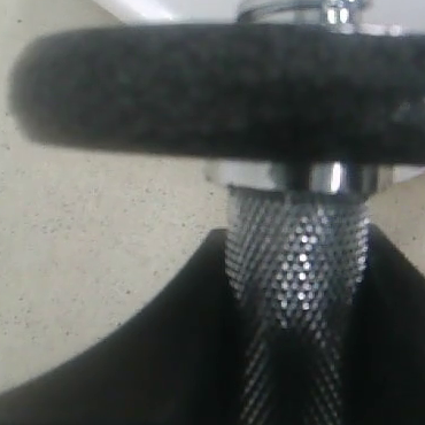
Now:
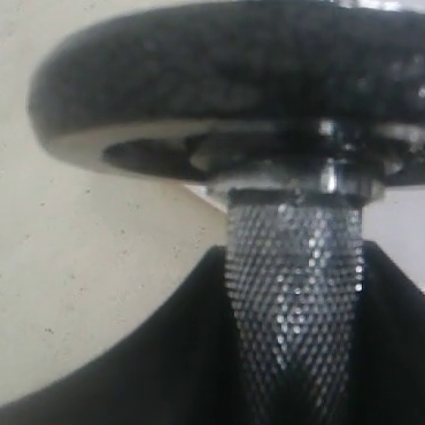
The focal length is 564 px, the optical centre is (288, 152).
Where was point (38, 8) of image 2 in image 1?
out of view
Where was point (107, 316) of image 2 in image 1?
[43, 168]
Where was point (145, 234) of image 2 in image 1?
hidden
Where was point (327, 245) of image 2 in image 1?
moved
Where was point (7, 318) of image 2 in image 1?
out of view
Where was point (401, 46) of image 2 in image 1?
on the gripper
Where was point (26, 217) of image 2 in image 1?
out of view
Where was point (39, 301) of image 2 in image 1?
out of view
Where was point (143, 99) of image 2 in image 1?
on the gripper
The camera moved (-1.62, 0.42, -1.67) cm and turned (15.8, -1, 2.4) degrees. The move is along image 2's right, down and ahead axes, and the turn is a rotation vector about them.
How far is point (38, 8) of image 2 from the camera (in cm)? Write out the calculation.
In image 1: out of view, so can't triangulate
Estimated depth ≈ 35.9 cm
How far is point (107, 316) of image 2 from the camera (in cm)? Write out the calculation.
In image 1: (43, 168)
Lens distortion: small
With the camera's turn undone = (43, 168) rotated by (-15.8, 1, -2.4) degrees = (47, 339)
Parallax in x = 47 − 107 = -60 px
Pixels from centre = 47 − 288 = -241 px
Depth = (focal length × move right − pixels from centre × move ahead) ÷ parallax = (564 × (-1.62) − (-241) × (-1.67)) ÷ (-60) = (-913.68 − 402.47) ÷ (-60) = -1316.15 ÷ (-60) = 21.9 cm
